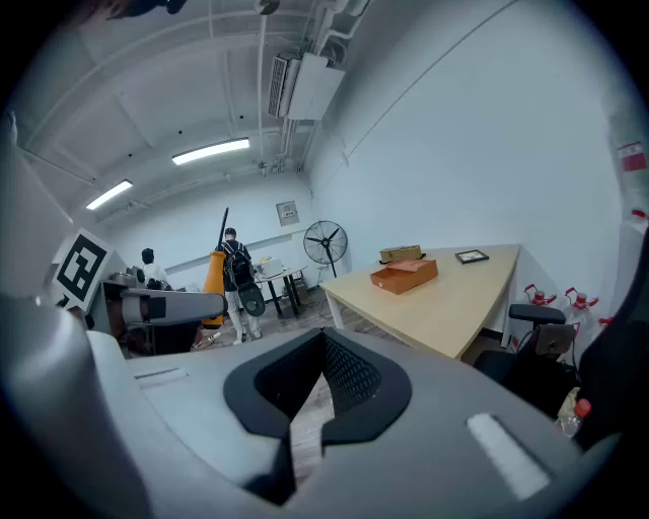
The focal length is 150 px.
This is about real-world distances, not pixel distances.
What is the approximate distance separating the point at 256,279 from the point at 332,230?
1.501 m

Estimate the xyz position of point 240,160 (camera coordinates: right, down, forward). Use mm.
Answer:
(-1775, -1955, 2673)

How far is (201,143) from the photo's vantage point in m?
1.777

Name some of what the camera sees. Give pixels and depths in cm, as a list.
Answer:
- box (403, 273): 72.3 cm

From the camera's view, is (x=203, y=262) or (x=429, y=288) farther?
(x=203, y=262)

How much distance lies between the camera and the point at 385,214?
1.625 meters

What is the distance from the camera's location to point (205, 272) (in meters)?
2.837

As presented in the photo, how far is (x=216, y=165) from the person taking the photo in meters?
2.496

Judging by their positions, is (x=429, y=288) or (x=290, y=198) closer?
(x=429, y=288)

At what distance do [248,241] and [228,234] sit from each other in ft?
4.429

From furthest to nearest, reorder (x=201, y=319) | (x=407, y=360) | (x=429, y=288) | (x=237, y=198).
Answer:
(x=237, y=198), (x=429, y=288), (x=201, y=319), (x=407, y=360)

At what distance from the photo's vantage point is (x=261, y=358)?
0.064 meters

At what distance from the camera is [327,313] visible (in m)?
2.173

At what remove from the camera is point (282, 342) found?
8.6 cm

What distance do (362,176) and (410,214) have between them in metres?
0.827

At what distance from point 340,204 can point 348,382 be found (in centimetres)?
260.0

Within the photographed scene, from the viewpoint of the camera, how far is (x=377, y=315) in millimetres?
492

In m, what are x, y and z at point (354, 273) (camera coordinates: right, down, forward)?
(0.228, 0.152, 1.202)
